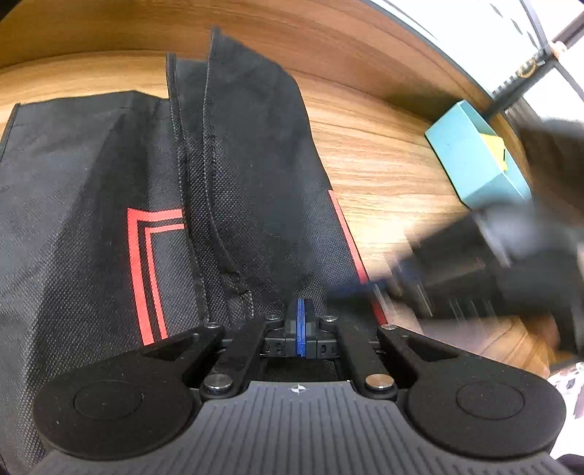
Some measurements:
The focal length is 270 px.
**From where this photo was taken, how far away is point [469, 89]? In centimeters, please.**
approx. 40.2 centimeters

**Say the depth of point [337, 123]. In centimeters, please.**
approx. 30.3 centimeters

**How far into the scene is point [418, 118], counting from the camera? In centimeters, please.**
approx. 45.9 centimeters

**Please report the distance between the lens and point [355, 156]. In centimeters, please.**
approx. 28.7 centimeters

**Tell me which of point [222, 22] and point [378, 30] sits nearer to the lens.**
point [222, 22]

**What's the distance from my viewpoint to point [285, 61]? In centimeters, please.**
approx. 30.3 centimeters

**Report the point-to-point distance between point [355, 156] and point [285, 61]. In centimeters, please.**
approx. 16.4 centimeters

